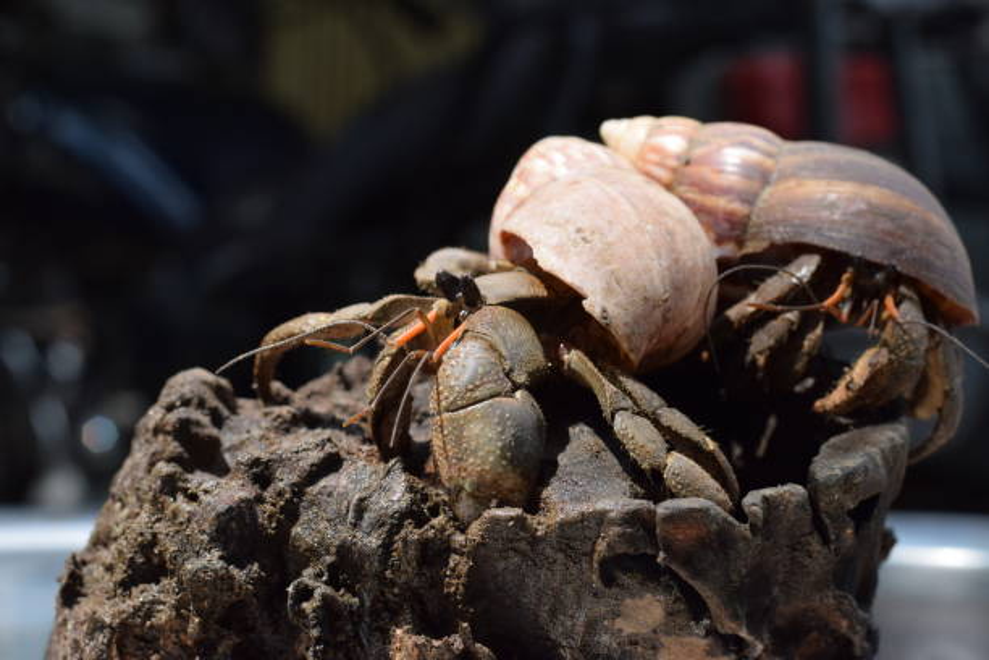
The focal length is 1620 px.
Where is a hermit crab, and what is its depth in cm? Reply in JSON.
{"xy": [542, 322], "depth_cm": 28.9}
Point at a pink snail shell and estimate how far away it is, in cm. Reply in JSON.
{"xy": [610, 246], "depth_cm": 27.8}
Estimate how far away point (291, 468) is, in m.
0.277
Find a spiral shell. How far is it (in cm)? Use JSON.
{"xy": [805, 201], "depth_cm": 30.5}
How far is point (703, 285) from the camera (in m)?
0.288
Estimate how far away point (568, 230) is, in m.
0.281
